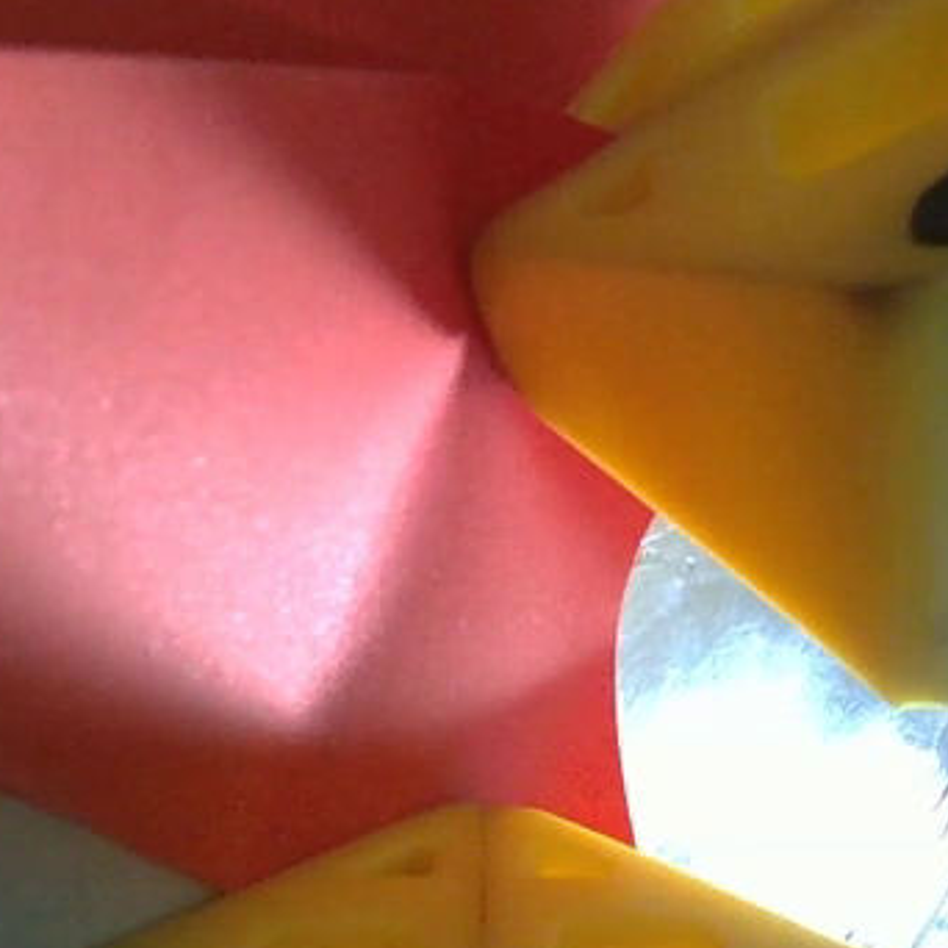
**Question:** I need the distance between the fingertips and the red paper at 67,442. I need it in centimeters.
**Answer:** 5.6 cm

